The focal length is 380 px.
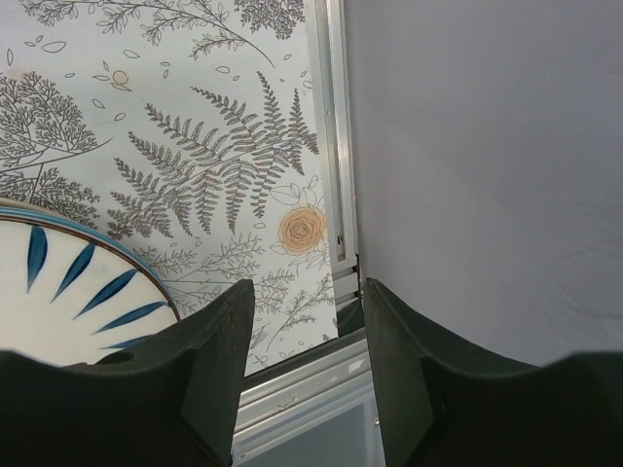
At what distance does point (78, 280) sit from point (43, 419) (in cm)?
20.8

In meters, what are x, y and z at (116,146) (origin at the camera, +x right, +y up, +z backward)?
(-0.116, 0.054, -0.226)

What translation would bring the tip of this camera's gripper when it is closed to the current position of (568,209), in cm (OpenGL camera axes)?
(12.3, 3.2, -2.9)

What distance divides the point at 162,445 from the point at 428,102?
0.767ft

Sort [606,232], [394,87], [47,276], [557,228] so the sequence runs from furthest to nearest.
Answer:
[394,87]
[47,276]
[557,228]
[606,232]

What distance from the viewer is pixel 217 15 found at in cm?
22.3

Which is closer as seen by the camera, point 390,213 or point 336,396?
point 390,213

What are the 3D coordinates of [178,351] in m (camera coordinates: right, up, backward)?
(-0.027, -0.023, -0.078)

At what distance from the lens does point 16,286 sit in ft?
0.67

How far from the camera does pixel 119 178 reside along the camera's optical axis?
233mm

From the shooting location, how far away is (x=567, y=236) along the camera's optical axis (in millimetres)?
183

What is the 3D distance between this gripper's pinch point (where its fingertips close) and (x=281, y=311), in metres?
0.19

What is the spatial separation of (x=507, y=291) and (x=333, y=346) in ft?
0.63

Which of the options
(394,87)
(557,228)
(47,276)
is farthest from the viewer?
(394,87)

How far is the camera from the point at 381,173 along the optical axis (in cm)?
31.2

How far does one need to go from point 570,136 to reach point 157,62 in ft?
0.71

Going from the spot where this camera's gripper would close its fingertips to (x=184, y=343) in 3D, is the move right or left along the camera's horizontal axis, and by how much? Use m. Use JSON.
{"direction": "left", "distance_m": 0.027}

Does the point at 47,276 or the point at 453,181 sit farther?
the point at 453,181

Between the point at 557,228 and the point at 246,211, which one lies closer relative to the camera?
the point at 557,228

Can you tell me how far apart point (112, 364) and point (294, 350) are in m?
0.30

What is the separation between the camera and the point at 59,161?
0.22 meters

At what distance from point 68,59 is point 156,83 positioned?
0.04 meters

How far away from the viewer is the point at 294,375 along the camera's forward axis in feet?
1.21

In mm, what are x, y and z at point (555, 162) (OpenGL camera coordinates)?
(114, 35, -177)

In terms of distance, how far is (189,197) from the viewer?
25.6cm

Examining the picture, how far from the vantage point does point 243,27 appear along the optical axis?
232 millimetres

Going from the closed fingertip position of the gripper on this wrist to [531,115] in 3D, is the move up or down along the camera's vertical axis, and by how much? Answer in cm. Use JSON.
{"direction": "up", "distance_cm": 7.8}
